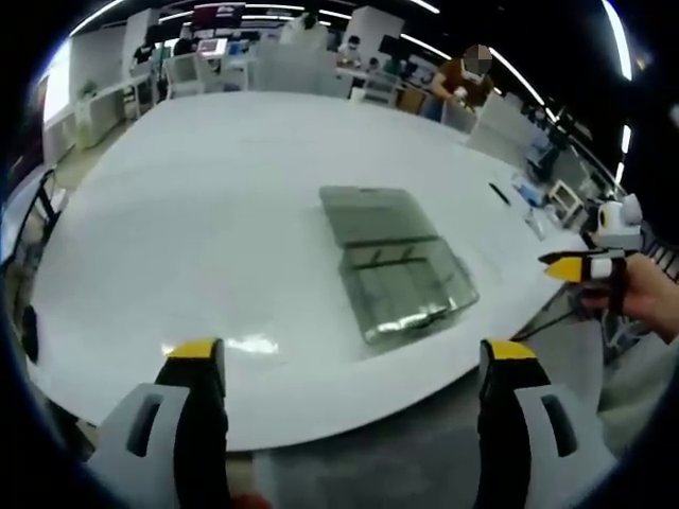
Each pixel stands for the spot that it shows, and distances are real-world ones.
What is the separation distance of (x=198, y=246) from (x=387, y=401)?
0.992 feet

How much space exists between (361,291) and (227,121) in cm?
64.5

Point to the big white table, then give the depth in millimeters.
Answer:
(212, 212), 301 millimeters

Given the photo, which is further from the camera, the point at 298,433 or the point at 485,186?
the point at 485,186

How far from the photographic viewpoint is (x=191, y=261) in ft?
0.788

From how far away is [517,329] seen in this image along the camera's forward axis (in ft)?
0.991

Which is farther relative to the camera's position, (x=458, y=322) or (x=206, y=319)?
(x=458, y=322)

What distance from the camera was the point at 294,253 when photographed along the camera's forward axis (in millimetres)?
294

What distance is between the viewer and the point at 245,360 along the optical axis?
190 millimetres

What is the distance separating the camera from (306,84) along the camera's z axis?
1029 millimetres

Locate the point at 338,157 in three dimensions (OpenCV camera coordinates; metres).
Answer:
(-0.025, -0.210, 0.504)

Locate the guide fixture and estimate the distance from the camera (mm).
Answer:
(408, 286), 306 mm

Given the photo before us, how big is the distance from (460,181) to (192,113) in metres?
0.949

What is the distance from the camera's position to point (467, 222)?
0.471 m

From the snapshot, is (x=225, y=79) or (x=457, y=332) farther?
(x=225, y=79)

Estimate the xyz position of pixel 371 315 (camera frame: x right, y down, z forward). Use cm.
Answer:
(2.3, 6.9, 21.9)

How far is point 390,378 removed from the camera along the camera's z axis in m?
0.216

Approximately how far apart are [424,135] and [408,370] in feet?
3.122

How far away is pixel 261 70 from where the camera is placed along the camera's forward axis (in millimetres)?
834
